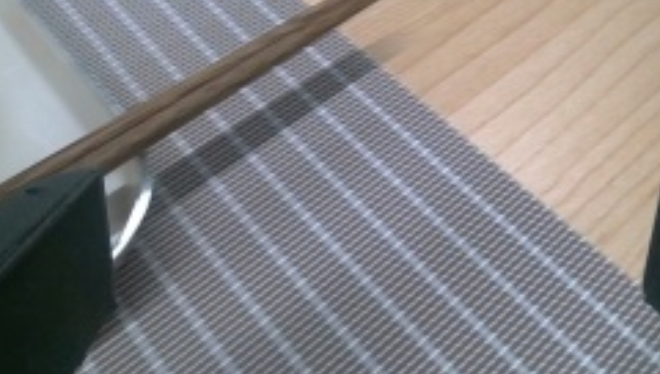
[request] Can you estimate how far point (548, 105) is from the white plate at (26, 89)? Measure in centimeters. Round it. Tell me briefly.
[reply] approx 16 centimetres
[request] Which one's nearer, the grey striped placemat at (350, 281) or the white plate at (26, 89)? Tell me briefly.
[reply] It looks like the grey striped placemat is nearer.
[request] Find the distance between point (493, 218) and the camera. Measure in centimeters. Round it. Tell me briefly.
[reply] Somewhere near 16 centimetres.
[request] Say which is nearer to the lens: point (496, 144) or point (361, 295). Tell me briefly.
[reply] Should be point (361, 295).
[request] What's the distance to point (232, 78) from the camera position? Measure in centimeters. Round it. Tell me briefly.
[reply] 17 centimetres or so.
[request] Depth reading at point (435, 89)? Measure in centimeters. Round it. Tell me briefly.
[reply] The camera is 19 centimetres from point (435, 89).
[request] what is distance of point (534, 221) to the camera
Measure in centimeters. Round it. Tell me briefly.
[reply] The camera is 16 centimetres from point (534, 221).
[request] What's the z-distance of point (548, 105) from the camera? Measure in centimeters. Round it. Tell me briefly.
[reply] Looks like 18 centimetres.
